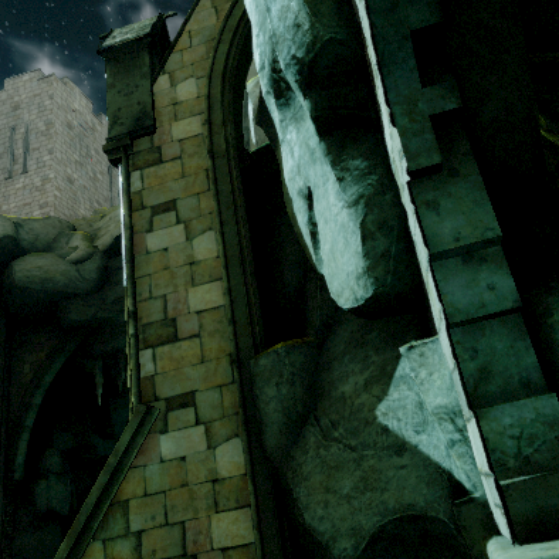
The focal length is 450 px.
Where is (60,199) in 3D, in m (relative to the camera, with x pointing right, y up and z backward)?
(-11.18, 4.06, -25.98)

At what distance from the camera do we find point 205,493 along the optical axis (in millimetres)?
6099

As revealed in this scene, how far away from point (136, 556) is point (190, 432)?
1.68 m

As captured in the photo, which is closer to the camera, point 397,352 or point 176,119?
point 397,352

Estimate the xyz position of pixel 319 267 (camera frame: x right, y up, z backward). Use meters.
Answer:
(0.54, 0.14, -5.78)

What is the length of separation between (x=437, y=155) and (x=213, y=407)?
15.2 ft

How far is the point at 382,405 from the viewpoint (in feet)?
15.9

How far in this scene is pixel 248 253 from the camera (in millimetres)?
7329

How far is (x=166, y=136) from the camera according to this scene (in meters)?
8.64

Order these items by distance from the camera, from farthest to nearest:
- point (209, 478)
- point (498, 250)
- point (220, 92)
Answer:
point (220, 92), point (209, 478), point (498, 250)

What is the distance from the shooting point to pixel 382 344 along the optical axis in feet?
17.1

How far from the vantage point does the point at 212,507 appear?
6.00 meters

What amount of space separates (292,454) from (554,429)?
3.48 m

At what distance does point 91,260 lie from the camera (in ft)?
69.2

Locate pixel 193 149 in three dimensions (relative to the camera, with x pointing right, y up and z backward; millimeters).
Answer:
(-1422, 2222, -8357)

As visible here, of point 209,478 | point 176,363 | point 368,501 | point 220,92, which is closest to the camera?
point 368,501

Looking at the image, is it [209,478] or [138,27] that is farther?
[138,27]

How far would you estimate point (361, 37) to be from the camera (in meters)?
4.45

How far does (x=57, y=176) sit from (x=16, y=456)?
47.6 feet

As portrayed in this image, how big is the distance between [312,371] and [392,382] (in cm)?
136

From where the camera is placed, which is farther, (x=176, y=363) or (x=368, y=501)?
(x=176, y=363)

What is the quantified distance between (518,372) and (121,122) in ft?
27.0

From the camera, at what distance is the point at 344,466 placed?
4.83 metres
